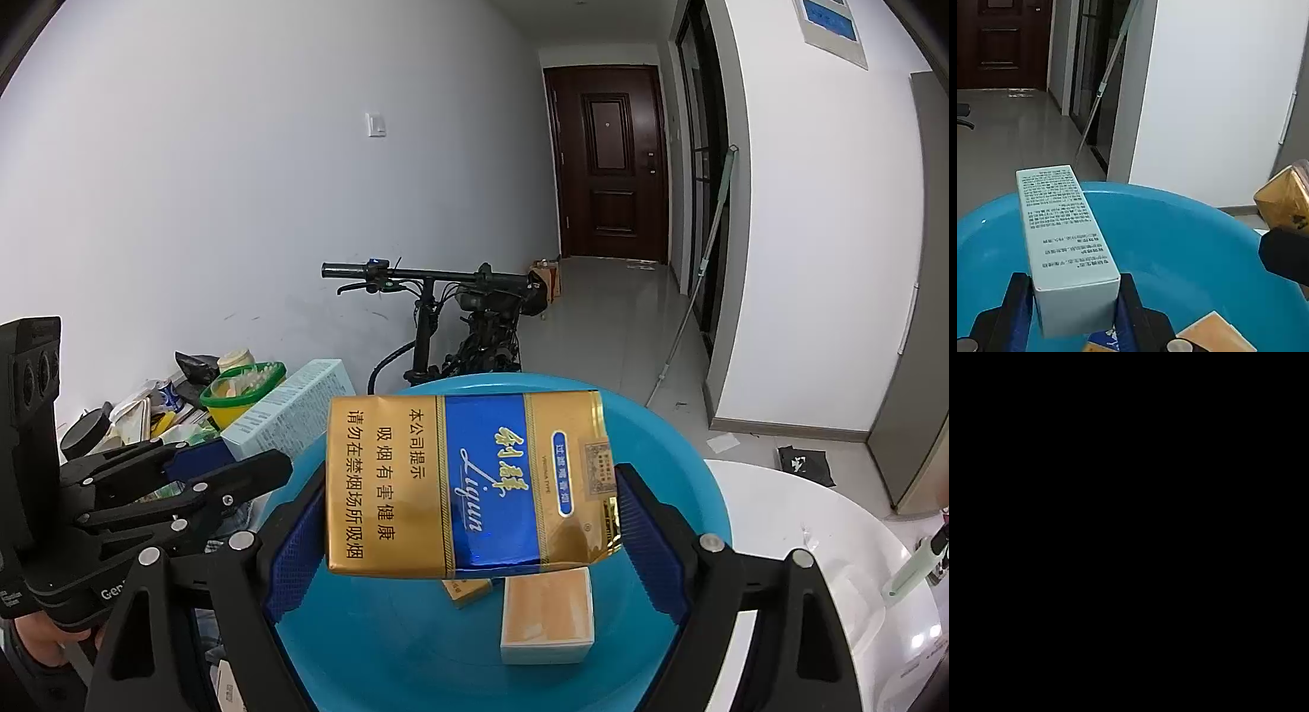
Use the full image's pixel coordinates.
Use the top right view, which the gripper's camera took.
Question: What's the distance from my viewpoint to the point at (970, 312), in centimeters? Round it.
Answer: Depth: 25 centimeters.

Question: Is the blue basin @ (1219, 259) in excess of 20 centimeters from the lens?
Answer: yes

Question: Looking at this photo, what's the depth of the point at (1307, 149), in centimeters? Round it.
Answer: It's roughly 171 centimeters from the lens.

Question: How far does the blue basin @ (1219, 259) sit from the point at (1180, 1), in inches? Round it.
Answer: I get 51 inches.

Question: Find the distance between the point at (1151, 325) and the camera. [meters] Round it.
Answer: I'd say 0.09 meters.

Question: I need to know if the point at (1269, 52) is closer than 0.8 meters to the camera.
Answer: no

